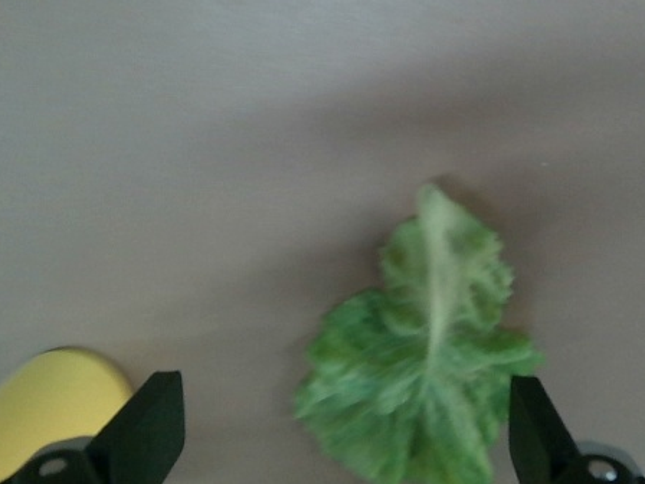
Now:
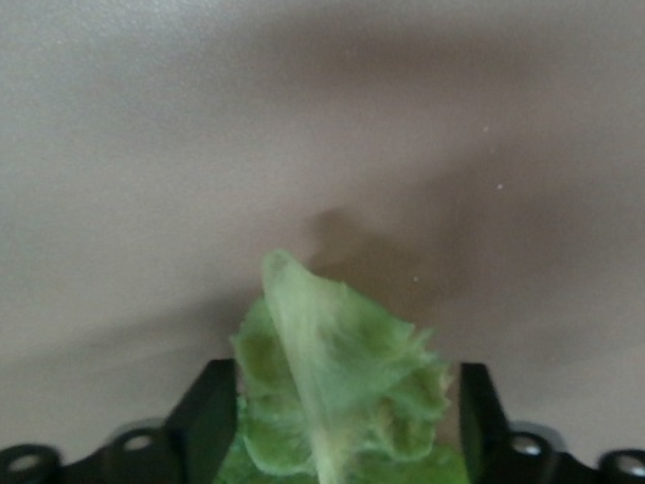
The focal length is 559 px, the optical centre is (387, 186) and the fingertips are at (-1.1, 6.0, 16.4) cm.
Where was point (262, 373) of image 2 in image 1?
[399, 271]
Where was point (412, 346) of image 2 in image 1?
[492, 250]
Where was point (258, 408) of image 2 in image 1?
[392, 296]
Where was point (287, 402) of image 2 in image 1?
[412, 290]
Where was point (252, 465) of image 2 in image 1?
[385, 335]
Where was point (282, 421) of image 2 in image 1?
[407, 303]
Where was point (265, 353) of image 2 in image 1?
[402, 258]
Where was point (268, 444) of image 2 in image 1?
[399, 317]
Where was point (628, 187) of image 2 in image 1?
[620, 167]
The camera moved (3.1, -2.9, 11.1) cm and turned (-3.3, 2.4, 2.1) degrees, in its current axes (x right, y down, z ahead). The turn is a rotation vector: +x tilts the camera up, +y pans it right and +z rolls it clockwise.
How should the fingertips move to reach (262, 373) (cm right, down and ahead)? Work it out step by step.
Same point in image 1: (399, 271)
Lens distortion: small
Corrected for the turn = (399, 271) rotated by (3.3, -2.4, -2.1) degrees = (378, 238)
Disparity in y = 238 - 373 = -135 px
Pixels from centre = 238 - 186 = 52 px
Depth = (focal length · move down - pixels from centre · move ahead) / disparity = (559 · (-2.9) - 52 · 11.1) / (-135) = (-1621.1 - 577.2) / (-135) = -2198.3 / (-135) = 16.3 cm
Right of the camera = (x - centre x) · depth / focal length = (262 - 387) · 16.3 / 559 = -3.6 cm
Down from the camera = (y - centre y) · depth / focal length = (373 - 186) · 16.3 / 559 = 5.5 cm
From the fingertips = (right, down, depth) - fingertips = (-3.6, 5.5, 16.3) - (-1.1, 6.0, 16.4) = (-2.5, -0.5, -0.1) cm
Is that point where the fingertips would close? maybe
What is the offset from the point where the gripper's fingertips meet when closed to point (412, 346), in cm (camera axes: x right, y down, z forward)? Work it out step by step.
Same point in image 1: (492, 250)
Lens distortion: small
Corrected for the turn = (492, 250) rotated by (3.3, -2.4, -2.1) degrees = (469, 214)
Disparity in y = 214 - 346 = -132 px
Pixels from centre = 214 - 186 = 28 px
Depth = (focal length · move down - pixels from centre · move ahead) / disparity = (559 · (-2.9) - 28 · 11.1) / (-132) = (-1621.1 - 310.8) / (-132) = -1931.9 / (-132) = 14.6 cm
Right of the camera = (x - centre x) · depth / focal length = (412 - 387) · 14.6 / 559 = 0.7 cm
Down from the camera = (y - centre y) · depth / focal length = (346 - 186) · 14.6 / 559 = 4.2 cm
From the fingertips = (right, down, depth) - fingertips = (0.7, 4.2, 14.6) - (-1.1, 6.0, 16.4) = (1.8, -1.8, -1.8) cm
Is that point where the fingertips would close? no
